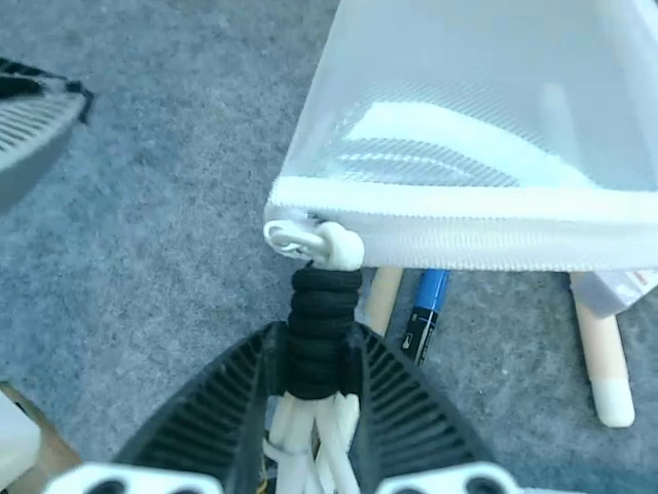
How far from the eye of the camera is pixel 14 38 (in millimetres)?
315

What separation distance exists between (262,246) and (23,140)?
10.6 centimetres

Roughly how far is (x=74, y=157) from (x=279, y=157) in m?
0.12

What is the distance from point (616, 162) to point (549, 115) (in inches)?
1.52

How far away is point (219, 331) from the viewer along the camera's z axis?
0.659 ft

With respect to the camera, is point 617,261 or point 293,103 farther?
point 293,103

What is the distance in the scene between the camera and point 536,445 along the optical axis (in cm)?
16.1

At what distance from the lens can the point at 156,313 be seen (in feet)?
0.69

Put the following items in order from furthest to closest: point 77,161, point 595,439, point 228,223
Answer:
point 77,161
point 228,223
point 595,439

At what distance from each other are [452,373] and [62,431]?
0.16 metres

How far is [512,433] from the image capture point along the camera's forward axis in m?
0.16

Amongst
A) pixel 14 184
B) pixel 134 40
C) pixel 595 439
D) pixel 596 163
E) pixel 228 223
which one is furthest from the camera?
pixel 134 40

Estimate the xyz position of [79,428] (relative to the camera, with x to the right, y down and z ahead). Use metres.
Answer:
(-0.110, 0.076, 0.195)

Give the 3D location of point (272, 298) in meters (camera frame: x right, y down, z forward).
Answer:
(-0.030, 0.022, 0.202)

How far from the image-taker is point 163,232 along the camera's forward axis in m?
0.23

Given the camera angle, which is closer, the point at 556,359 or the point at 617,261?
the point at 617,261

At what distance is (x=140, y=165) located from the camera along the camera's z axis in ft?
0.81

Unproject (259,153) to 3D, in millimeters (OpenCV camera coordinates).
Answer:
(-41, -47, 235)

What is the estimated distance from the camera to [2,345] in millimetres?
219

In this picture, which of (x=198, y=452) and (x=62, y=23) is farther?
(x=62, y=23)

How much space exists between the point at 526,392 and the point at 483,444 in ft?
0.32

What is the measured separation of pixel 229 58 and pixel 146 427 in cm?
23.1

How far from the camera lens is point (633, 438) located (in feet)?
0.51
